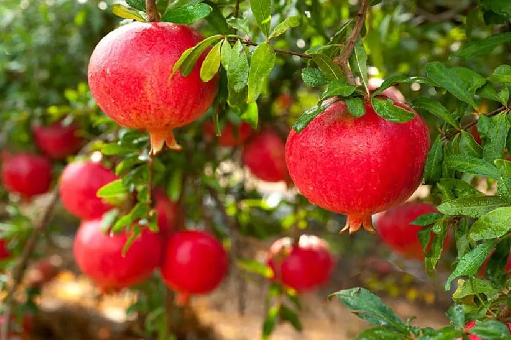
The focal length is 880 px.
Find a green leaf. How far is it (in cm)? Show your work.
Location: (370, 308)
Endpoints: (339, 291), (408, 331)
Apparent size = √((408 − 339)² + (331 − 291)²) = 80 px
Actual size ≈ 5.3 cm
Distance from the camera = focal length × actual size / apparent size = 880 × 5.3 / 80 = 58.3 cm
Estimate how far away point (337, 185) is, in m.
0.60
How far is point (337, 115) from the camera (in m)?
0.61
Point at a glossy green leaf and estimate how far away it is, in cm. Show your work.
Location: (260, 69)
Endpoints: (250, 102), (267, 43)
Apparent size = √((267 − 250)² + (102 − 43)²) = 61 px
Actual size ≈ 4.2 cm
Distance from the camera = focal length × actual size / apparent size = 880 × 4.2 / 61 = 60.6 cm
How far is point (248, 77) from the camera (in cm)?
61.2
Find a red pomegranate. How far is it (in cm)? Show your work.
Location: (357, 162)
Endpoints: (287, 167), (425, 157)
Apparent size = √((425 − 287)² + (167 − 157)²) = 138 px
Actual size ≈ 9.5 cm
Distance from the camera = focal length × actual size / apparent size = 880 × 9.5 / 138 = 60.6 cm
